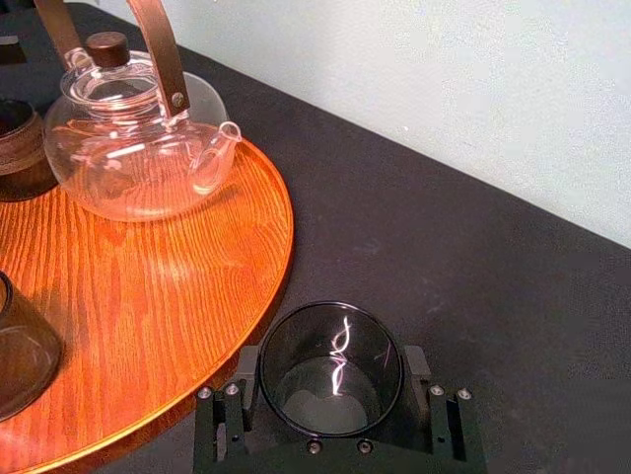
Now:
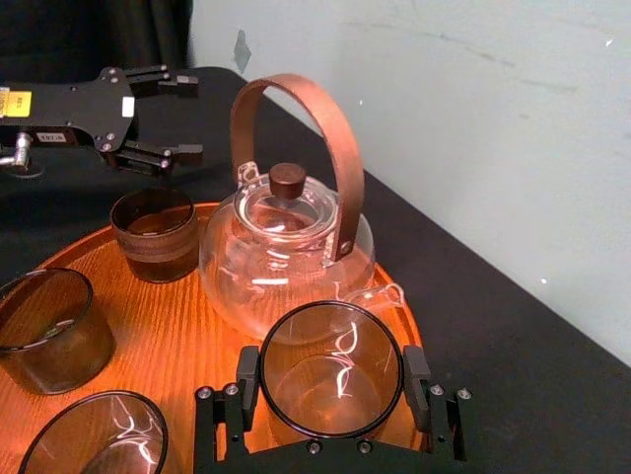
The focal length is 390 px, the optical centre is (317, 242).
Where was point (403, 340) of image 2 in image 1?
[278, 199]
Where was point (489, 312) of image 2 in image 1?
[359, 164]
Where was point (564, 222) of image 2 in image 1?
[406, 62]
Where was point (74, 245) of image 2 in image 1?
out of view
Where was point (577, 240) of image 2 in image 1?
[419, 76]
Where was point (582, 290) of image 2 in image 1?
[434, 125]
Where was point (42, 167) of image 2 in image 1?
out of view
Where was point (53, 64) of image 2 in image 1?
out of view
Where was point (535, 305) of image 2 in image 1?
[401, 151]
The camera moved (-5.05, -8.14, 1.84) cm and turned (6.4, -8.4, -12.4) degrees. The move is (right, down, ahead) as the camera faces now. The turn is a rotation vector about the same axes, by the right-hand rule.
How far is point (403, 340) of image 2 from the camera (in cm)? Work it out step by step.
Match in image 1: (278, 199)
Lens distortion: small
With the camera's turn undone = (278, 199) rotated by (-6.4, 8.4, 12.4) degrees = (340, 241)
Disparity in y = 241 - 340 = -99 px
Pixels from centre = 241 - 242 = -1 px
Depth = (focal length * move down - pixels from centre * move ahead) / disparity = (390 * (-8.14) - (-1) * 1.84) / (-99) = (-3174.6 - (-1.84)) / (-99) = -3172.76 / (-99) = 32.0 cm
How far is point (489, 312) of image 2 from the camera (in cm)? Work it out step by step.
Match in image 1: (359, 164)
Lens distortion: small
With the camera's turn undone = (359, 164) rotated by (-6.4, 8.4, 12.4) degrees = (428, 224)
Disparity in y = 224 - 312 = -88 px
Pixels from centre = 224 - 242 = -18 px
Depth = (focal length * move down - pixels from centre * move ahead) / disparity = (390 * (-8.14) - (-18) * 1.84) / (-88) = (-3174.6 - (-33.12)) / (-88) = -3141.48 / (-88) = 35.7 cm
